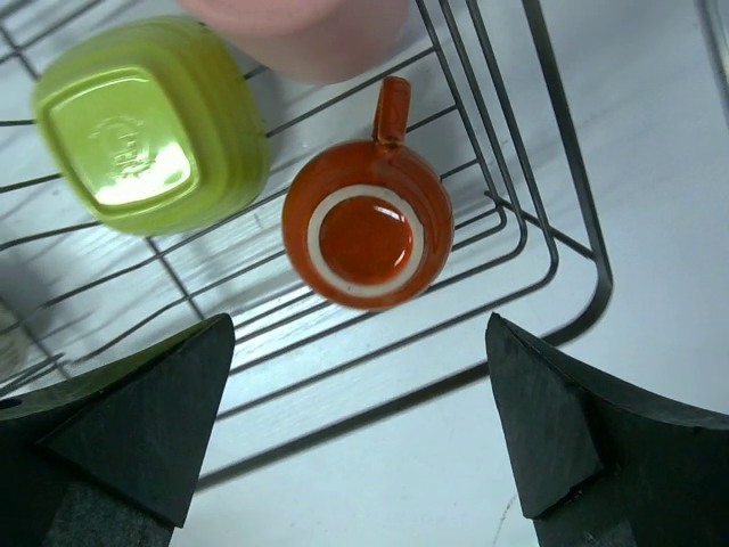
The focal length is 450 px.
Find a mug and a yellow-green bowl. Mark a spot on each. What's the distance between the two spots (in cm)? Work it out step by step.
Mug: pixel (368, 213), depth ≈ 18.9 cm
Yellow-green bowl: pixel (148, 114), depth ≈ 18.7 cm
Offset across the image ≈ 10.2 cm
Depth offset = 18.9 - 18.7 = 0.2 cm
Distance = sqrt(offset across the image^2 + depth offset^2) = sqrt(10.2^2 + 0.2^2) = 10.2 cm
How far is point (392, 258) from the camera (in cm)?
19.6
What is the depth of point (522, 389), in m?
0.11
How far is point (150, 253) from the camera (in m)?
0.28
